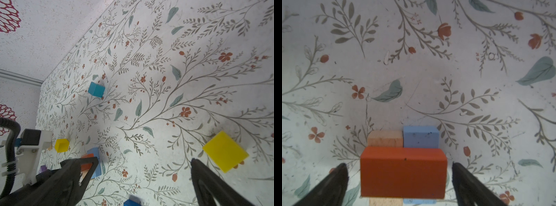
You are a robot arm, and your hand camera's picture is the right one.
In camera coordinates, the tan block at (385, 138) has a depth of 91 mm.
Of the point at (499, 153) and the orange brick at (402, 171), the shallower in depth is the orange brick at (402, 171).
From the lens, the bench at (424, 71) is about 104 mm away.
From the camera's viewpoint, the farther of the light blue block at (420, 136) and the point at (510, 149) is the point at (510, 149).
